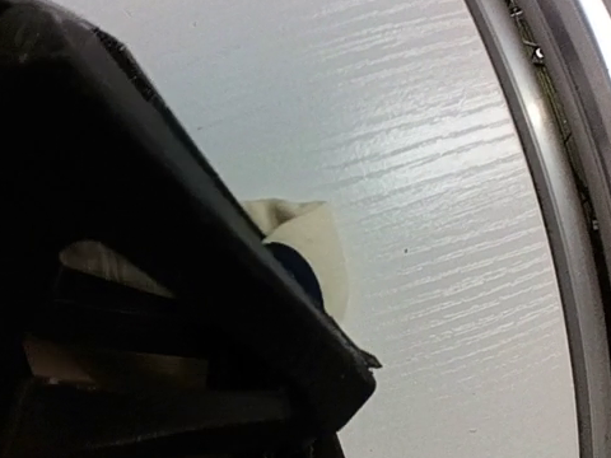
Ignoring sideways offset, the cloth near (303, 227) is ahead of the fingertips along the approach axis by 3.1 cm.
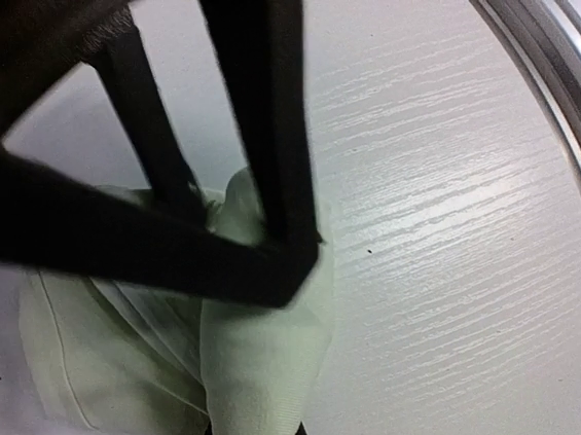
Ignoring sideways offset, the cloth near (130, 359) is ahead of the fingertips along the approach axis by 1.9 cm.
